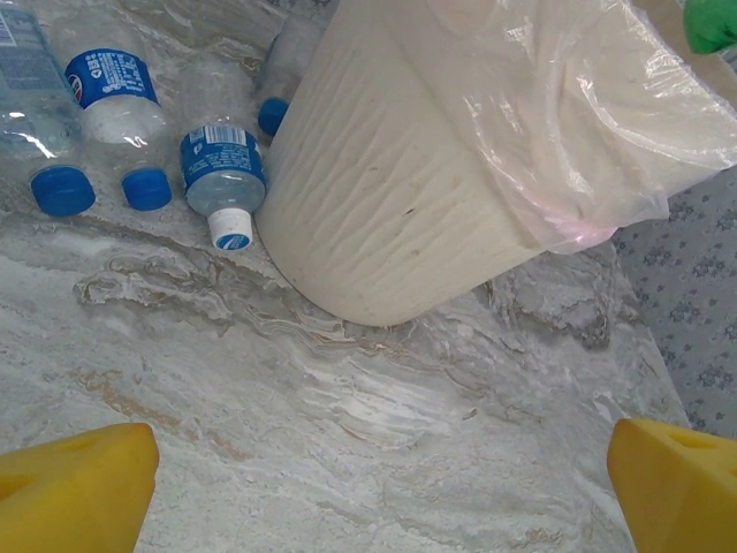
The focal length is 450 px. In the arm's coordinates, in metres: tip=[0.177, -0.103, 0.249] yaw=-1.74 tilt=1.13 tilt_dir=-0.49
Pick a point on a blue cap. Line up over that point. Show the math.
Blue cap: at (62, 190)
Where the gripper would land: (151, 528)
Error right in the picture ≈ -0.107 m
Error up in the picture ≈ 0.179 m
Picture right, in the arm's axes = (cos(yaw), sin(yaw)) = (cos(-1.74), sin(-1.74)) = (-0.168, -0.986)
Picture up, in the arm's axes = (-sin(yaw), cos(yaw)) = (0.986, -0.168)
Move = error right × picture right + error up × picture up = -0.107 × (-0.168, -0.986) + 0.179 × (0.986, -0.168) = (0.194, 0.075) m
New position = tip + move = (0.177, -0.103) + (0.194, 0.075) = (0.371, -0.028) m
Length of the move = √(0.194² + 0.075²) = 0.208 m
Lined up before moving (within 0.02 m)? 0.208 ≥ 0.02, so no
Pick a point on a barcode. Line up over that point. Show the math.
Barcode: at (232, 135)
Where the gripper would land: (151, 528)
Error right in the picture ≈ -0.021 m, ignoring height (the point only appears right of the landing spot because of the viewpoint)
Error up in the picture ≈ 0.262 m
Picture right, in the arm's axes = (cos(yaw), sin(yaw)) = (cos(-1.74), sin(-1.74)) = (-0.168, -0.986)
Picture up, in the arm's axes = (-sin(yaw), cos(yaw)) = (0.986, -0.168)
Move = error right × picture right + error up × picture up = -0.021 × (-0.168, -0.986) + 0.262 × (0.986, -0.168) = (0.262, -0.023) m
New position = tip + move = (0.177, -0.103) + (0.262, -0.023) = (0.439, -0.126) m
Length of the move = √(0.262² + (-0.023)²) = 0.263 m
Lined up before moving (within 0.02 m)? 0.263 ≥ 0.02, so no
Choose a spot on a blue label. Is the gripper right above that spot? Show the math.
Blue label: at (100, 74)
Where the gripper would land: (151, 528)
Error right in the picture ≈ -0.116 m
Error up in the picture ≈ 0.273 m
Picture right, in the arm's axes = (cos(yaw), sin(yaw)) = (cos(-1.74), sin(-1.74)) = (-0.168, -0.986)
Picture up, in the arm's axes = (-sin(yaw), cos(yaw)) = (0.986, -0.168)
Move = error right × picture right + error up × picture up = -0.116 × (-0.168, -0.986) + 0.273 × (0.986, -0.168) = (0.289, 0.069) m
New position = tip + move = (0.177, -0.103) + (0.289, 0.069) = (0.466, -0.034) m
Length of the move = √(0.289² + 0.069²) = 0.297 m
Lined up (within 0.02 m)? 0.297 ≥ 0.02, so no
